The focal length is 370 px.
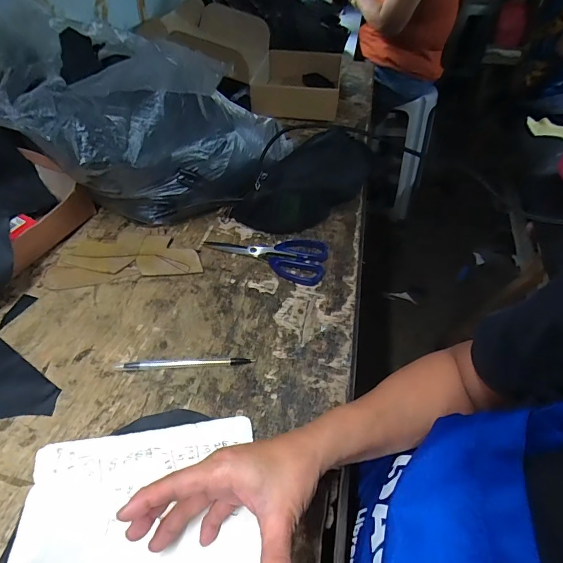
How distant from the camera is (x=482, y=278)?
5.116 feet

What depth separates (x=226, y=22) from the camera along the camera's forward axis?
999 millimetres

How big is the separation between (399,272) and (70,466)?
56.40 inches

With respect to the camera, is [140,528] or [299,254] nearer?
[140,528]

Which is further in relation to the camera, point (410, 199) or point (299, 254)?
point (410, 199)

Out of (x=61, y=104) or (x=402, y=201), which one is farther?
(x=402, y=201)

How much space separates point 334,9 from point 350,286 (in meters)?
1.505

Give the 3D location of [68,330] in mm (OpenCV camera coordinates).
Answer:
(-260, 60, 448)

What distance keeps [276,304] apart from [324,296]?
6.8 cm

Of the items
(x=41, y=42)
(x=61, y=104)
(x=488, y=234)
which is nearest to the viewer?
(x=61, y=104)

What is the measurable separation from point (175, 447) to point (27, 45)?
2.101 feet

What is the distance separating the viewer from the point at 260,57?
100.3cm

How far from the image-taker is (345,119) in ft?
2.997

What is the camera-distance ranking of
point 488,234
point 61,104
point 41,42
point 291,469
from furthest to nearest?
1. point 488,234
2. point 41,42
3. point 61,104
4. point 291,469

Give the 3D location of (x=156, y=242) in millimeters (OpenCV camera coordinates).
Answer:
(-189, -59, 554)

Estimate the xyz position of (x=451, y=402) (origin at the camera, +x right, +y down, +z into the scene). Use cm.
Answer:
(15.2, 10.8, 32.8)

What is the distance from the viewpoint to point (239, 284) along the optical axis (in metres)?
0.514

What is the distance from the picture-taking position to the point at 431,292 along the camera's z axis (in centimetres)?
149.6

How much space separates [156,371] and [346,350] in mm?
224

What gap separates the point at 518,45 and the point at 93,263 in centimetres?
269.3

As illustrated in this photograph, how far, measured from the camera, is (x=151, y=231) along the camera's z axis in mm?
570

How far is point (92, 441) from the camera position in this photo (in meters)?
0.350

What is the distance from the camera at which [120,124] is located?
47.6 centimetres
